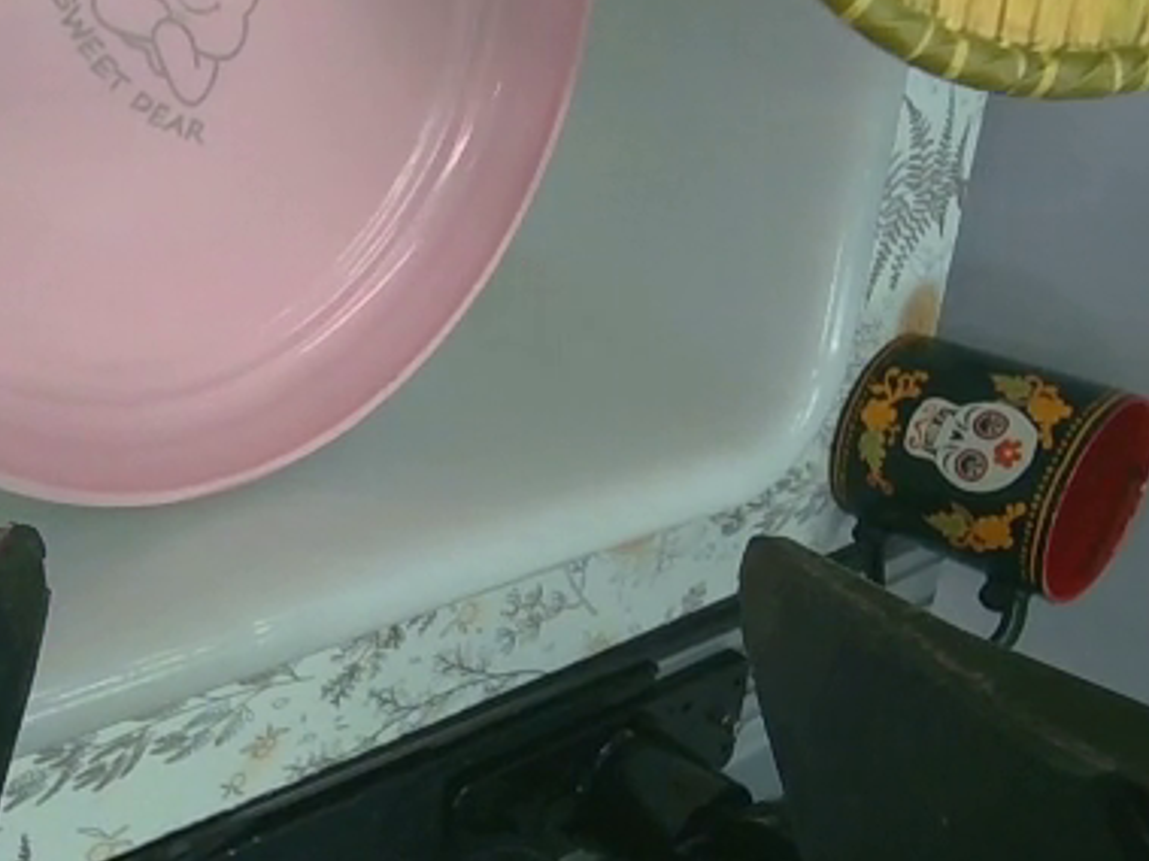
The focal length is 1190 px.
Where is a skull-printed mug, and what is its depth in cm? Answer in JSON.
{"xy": [992, 459], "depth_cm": 53.6}
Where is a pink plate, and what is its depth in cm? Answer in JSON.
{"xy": [125, 25], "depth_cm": 22.1}
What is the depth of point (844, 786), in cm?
11.4
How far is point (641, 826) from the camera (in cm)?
51.1
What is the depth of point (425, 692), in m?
0.462
